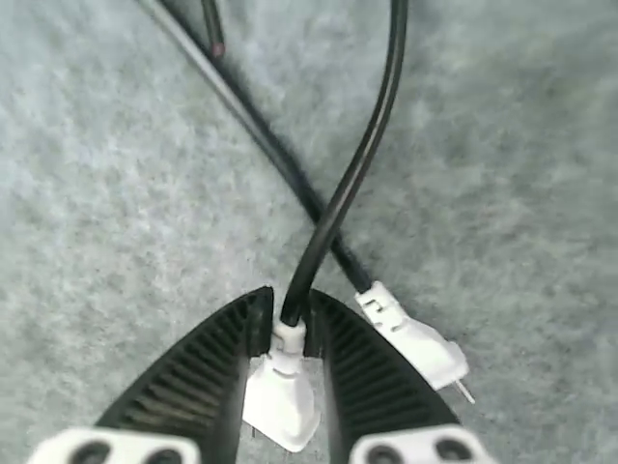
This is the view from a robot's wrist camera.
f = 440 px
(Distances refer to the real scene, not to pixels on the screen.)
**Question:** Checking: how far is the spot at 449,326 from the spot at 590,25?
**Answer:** Straight-line distance, the spot at 449,326 to the spot at 590,25: 9.5 cm.

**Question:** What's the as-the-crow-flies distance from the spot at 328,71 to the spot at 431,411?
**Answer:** The vector from the spot at 328,71 to the spot at 431,411 has a length of 8.4 cm.

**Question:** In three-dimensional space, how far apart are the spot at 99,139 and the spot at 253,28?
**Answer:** The direct distance between the spot at 99,139 and the spot at 253,28 works out to 5.3 cm.

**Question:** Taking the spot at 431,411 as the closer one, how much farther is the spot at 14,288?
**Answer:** The additional distance from the camera to the spot at 14,288, beyond the spot at 431,411, is 6.1 cm.

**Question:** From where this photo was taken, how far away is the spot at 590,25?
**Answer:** Seen from the camera, the spot at 590,25 lies at a depth of 11.0 cm.

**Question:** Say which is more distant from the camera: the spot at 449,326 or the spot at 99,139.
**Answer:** Of the spot at 449,326 and the spot at 99,139, the one farther from the camera is the spot at 449,326.

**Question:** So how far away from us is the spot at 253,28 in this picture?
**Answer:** Judging by eye, the spot at 253,28 is 11.2 cm from the camera.

